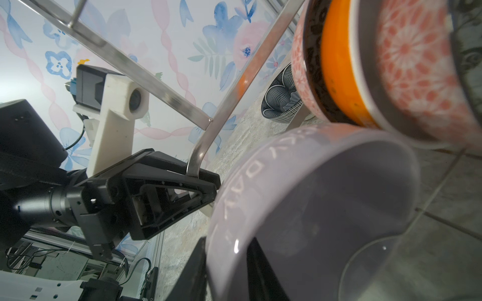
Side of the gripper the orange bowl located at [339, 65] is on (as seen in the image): right
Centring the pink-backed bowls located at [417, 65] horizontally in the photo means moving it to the left.
